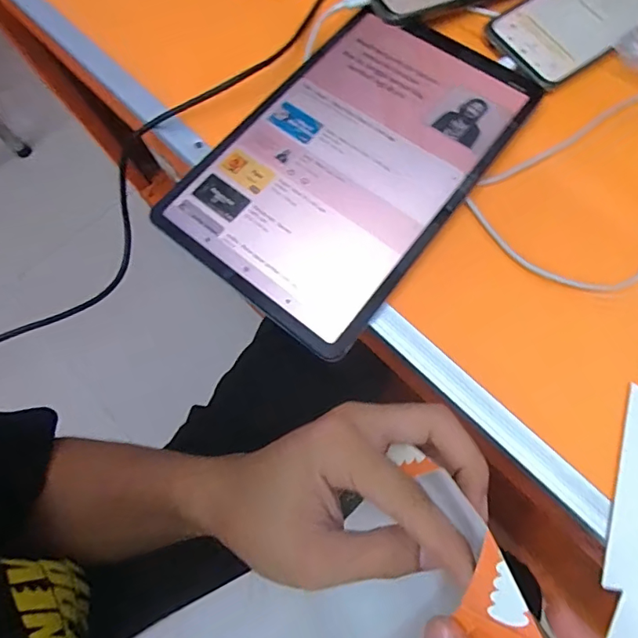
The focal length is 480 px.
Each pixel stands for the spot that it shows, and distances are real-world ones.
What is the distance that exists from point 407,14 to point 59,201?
1490 millimetres

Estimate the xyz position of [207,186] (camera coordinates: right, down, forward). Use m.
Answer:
(-0.077, -0.094, 0.333)

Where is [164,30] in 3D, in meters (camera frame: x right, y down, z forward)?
(-0.403, -0.756, 1.211)

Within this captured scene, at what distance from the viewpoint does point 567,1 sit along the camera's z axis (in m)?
0.343

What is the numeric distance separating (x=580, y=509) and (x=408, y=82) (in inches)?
11.81

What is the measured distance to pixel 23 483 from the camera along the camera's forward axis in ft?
1.358

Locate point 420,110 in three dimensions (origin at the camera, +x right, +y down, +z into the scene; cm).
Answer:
(7.4, -15.2, 32.7)

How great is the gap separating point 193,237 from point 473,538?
0.237m

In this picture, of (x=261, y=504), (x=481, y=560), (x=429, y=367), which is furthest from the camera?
(x=429, y=367)

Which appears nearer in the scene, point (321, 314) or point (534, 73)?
point (321, 314)

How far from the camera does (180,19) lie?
1.122m

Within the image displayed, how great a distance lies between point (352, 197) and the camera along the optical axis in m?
0.314

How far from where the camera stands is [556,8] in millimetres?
344

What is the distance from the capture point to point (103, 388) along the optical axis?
2.335ft

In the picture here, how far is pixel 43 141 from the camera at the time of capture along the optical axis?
149.0 cm

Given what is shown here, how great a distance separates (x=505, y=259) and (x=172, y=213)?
0.224 metres

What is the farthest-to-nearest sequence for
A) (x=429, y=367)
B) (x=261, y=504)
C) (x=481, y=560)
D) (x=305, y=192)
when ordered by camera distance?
(x=305, y=192)
(x=429, y=367)
(x=261, y=504)
(x=481, y=560)

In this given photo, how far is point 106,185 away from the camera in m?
1.531

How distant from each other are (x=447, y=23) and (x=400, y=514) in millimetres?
355

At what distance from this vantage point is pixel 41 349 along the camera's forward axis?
27.48 inches

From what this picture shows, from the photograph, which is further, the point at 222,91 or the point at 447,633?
the point at 222,91

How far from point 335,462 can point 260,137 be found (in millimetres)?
231

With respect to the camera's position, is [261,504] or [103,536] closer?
[261,504]
